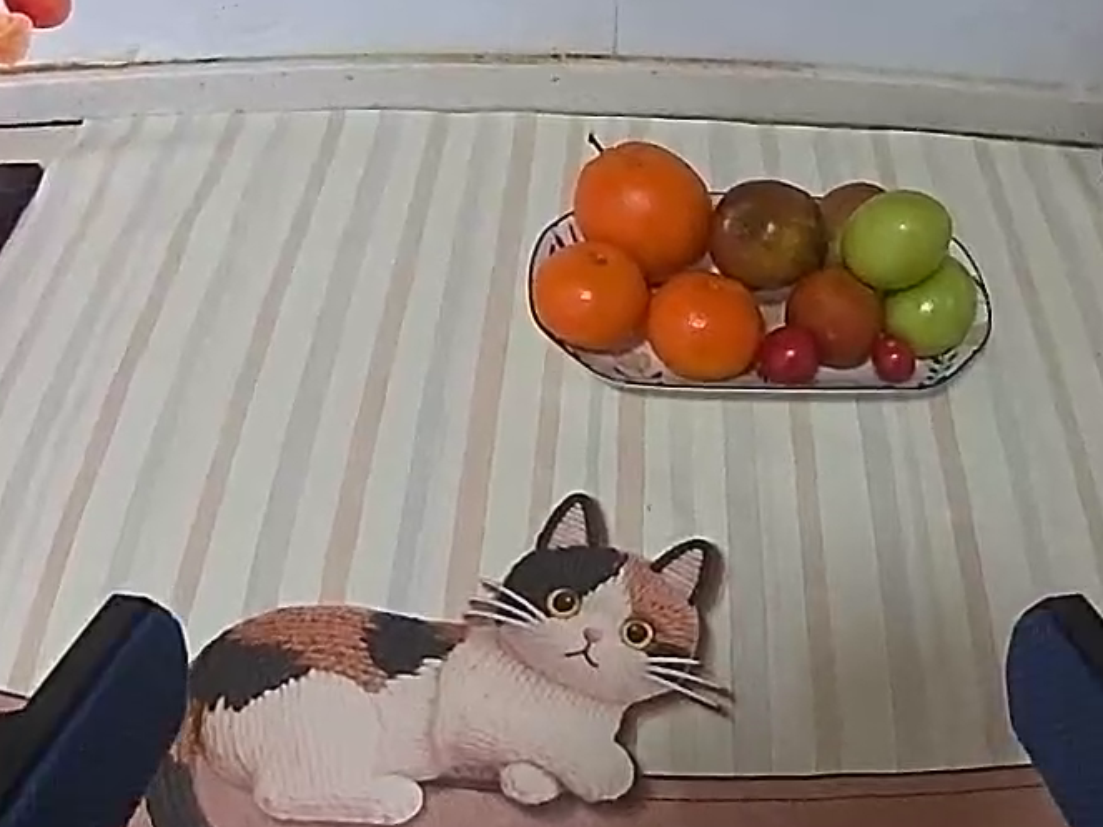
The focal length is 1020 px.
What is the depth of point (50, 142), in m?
0.737
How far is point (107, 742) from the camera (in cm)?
9.0
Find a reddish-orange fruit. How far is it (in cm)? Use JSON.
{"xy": [644, 200], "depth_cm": 58.0}
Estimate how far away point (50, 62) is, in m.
0.732
